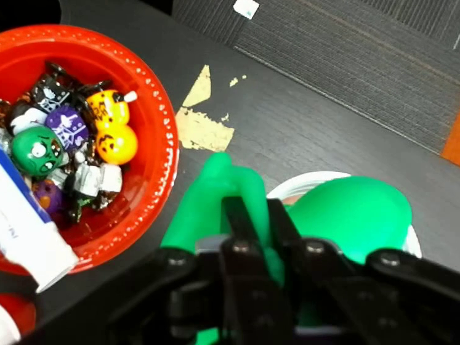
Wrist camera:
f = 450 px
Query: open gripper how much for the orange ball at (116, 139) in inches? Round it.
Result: ~1 inch
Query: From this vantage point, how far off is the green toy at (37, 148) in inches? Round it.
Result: ~12 inches
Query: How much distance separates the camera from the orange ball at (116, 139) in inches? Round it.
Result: ~13 inches
